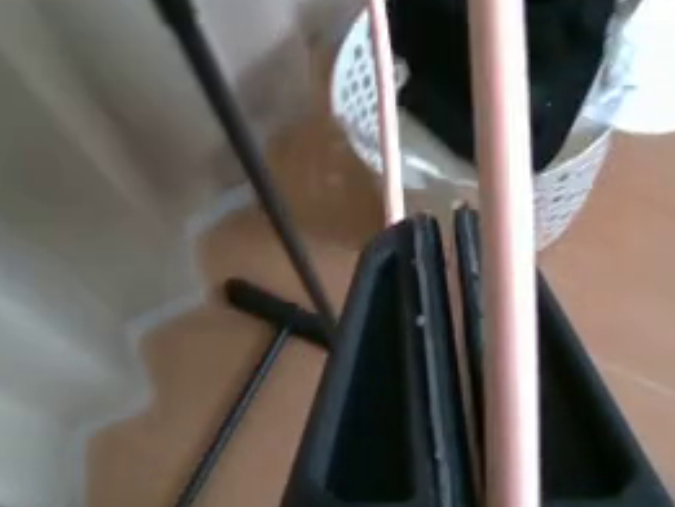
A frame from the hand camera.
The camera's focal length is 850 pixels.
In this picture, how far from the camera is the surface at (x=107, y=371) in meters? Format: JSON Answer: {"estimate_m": 1.177}
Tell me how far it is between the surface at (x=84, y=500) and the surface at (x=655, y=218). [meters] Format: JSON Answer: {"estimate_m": 0.975}
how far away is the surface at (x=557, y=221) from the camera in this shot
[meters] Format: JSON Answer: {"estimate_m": 1.235}
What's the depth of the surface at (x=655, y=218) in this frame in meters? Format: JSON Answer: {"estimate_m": 1.304}
